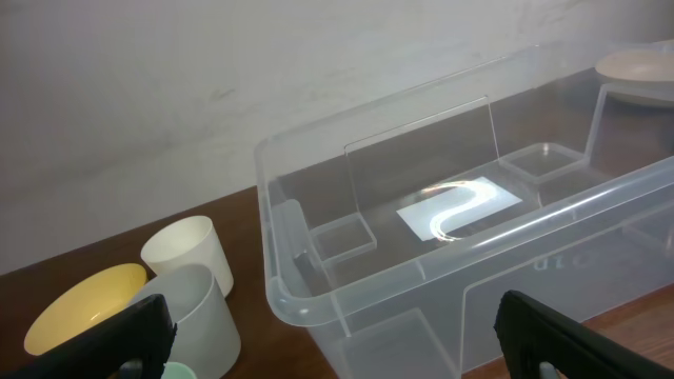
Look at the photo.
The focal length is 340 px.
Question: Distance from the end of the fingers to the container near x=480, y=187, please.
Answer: 37.4 cm

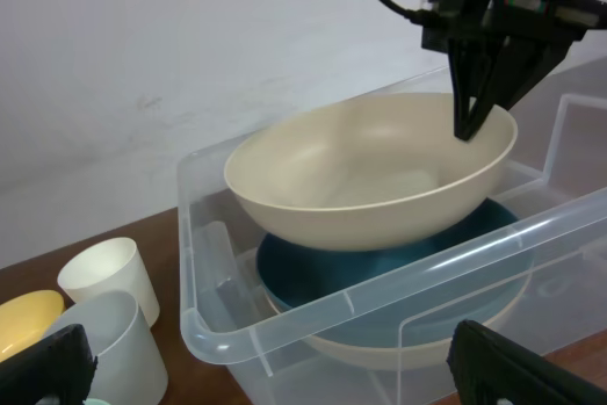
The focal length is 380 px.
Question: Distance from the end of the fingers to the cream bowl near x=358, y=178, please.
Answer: 26.2 cm

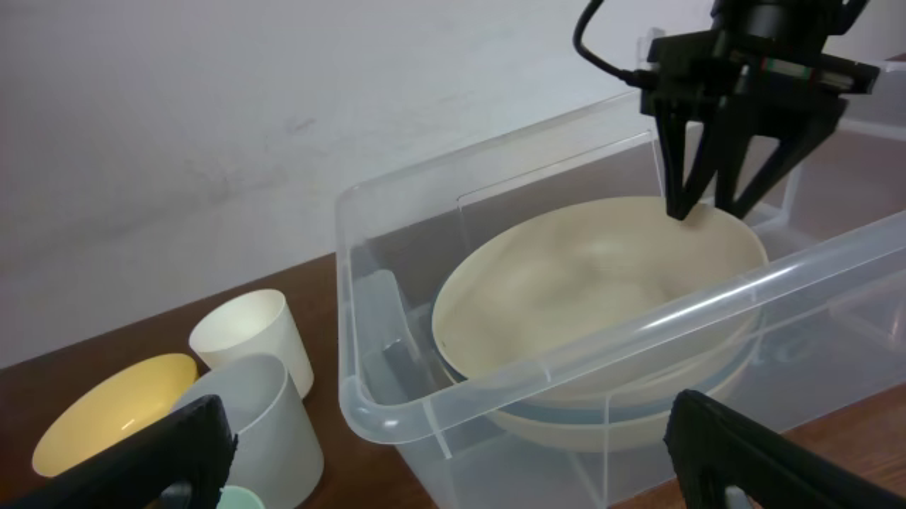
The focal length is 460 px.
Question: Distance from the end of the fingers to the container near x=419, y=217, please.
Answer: 31.6 cm

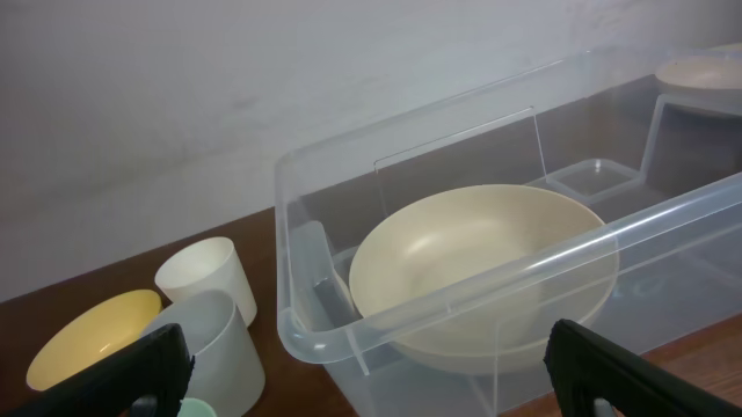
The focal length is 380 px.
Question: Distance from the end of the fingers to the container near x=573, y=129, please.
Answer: 44.0 cm

